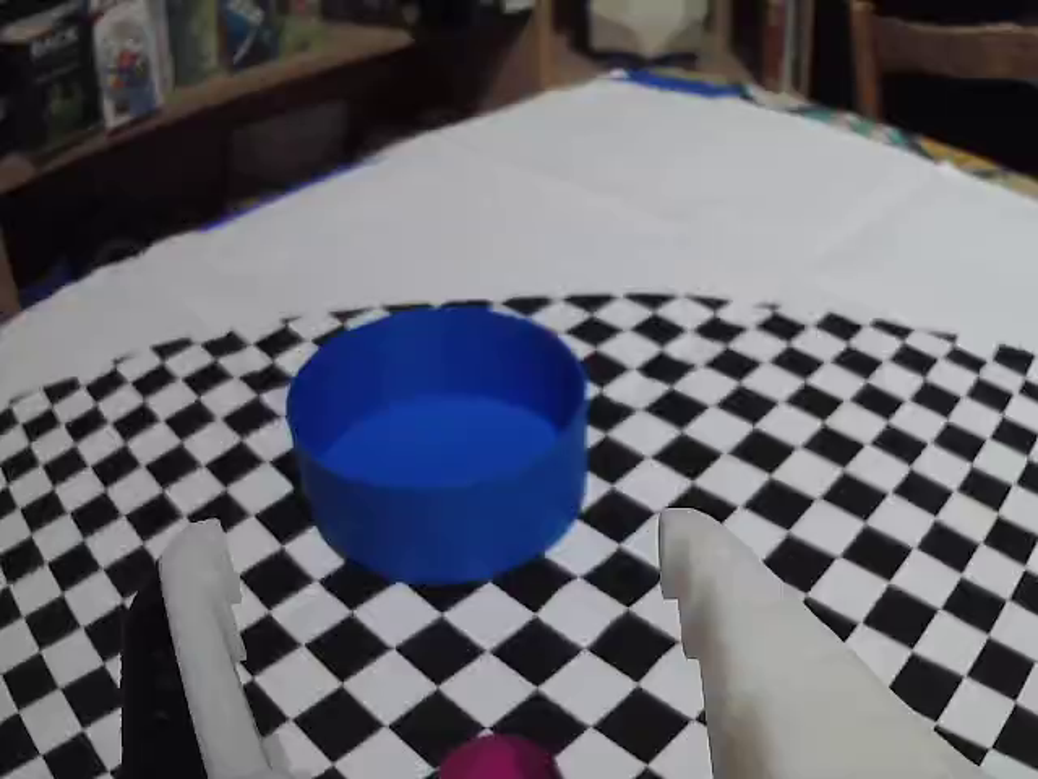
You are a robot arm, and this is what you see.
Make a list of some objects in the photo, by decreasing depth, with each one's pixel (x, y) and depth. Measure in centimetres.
book: [787, 83], 117.0 cm
book: [774, 51], 115.4 cm
wooden shelf: [346, 44], 94.6 cm
book: [166, 73], 81.1 cm
book: [133, 68], 72.8 cm
wooden chair: [879, 44], 69.6 cm
book: [46, 59], 65.4 cm
blue round container: [443, 445], 32.4 cm

